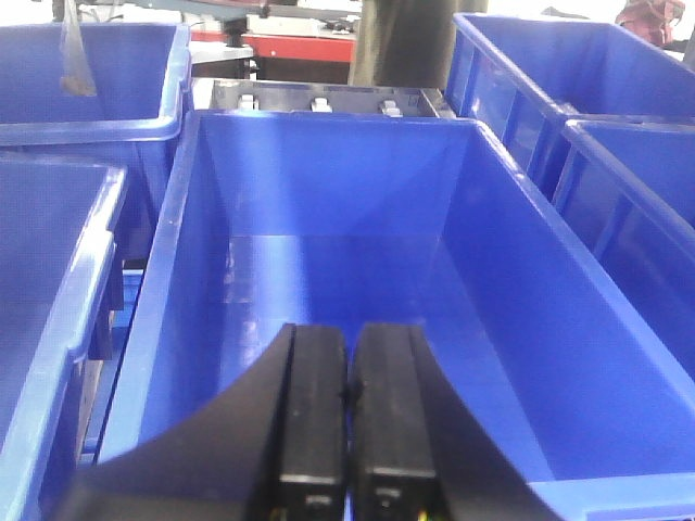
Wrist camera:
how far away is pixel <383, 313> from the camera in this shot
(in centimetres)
60.5 centimetres, roughly.
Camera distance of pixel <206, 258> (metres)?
The depth is 0.568 metres.
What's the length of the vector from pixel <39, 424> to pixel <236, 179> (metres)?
Best guess: 0.404 metres.
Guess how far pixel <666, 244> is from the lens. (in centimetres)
I'd say 50.3 centimetres.
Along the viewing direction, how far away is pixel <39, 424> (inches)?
The camera is 10.9 inches from pixel <39, 424>.
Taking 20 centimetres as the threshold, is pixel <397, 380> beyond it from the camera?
no
